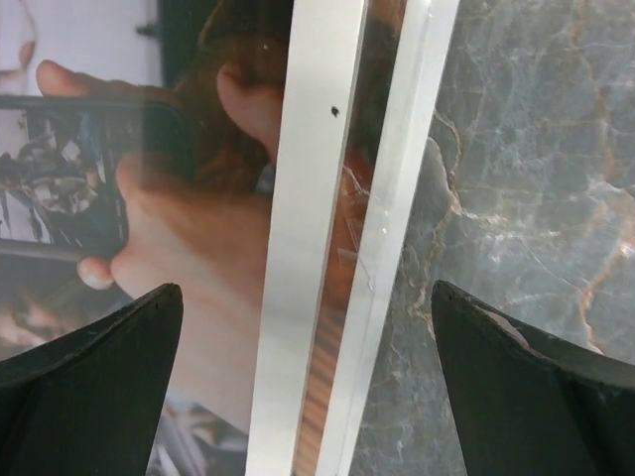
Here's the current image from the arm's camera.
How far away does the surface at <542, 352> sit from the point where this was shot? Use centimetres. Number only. 8.6
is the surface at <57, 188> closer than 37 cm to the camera yes
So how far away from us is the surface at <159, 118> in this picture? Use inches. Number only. 6.5
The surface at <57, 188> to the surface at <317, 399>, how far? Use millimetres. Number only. 150
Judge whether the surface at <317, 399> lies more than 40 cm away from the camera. no
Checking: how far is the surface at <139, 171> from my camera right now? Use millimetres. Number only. 174
